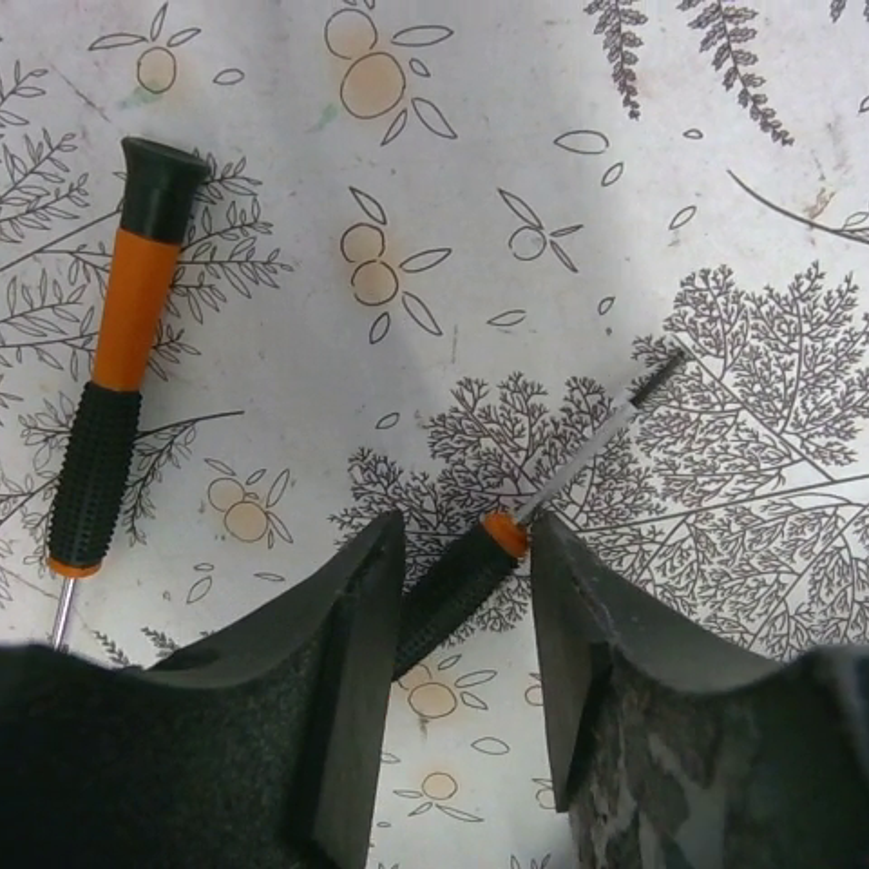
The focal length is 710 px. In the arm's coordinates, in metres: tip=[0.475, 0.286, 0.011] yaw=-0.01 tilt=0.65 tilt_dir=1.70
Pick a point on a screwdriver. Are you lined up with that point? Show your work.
Screwdriver: pixel (163, 176)
Spot straight below the gripper: (467, 527)
Error right in the picture: about -0.054 m
Error up in the picture: about 0.070 m
Picture right, in the arm's axes = (cos(yaw), sin(yaw)) = (cos(-0.01), sin(-0.01)) = (1.000, -0.010)
Picture up, in the arm's axes = (-sin(yaw), cos(yaw)) = (0.010, 1.000)
Move = error right * picture right + error up * picture up = -0.054 * (1.000, -0.010) + 0.070 * (0.010, 1.000) = (-0.053, 0.071) m
Goal = tip + move = (0.475, 0.286) + (-0.053, 0.071) = (0.422, 0.357) m
Length of the move = sqrt((-0.053)^2 + 0.071^2) = 0.089 m
Lined up (within 0.02 m)? 0.089 >= 0.02, so no
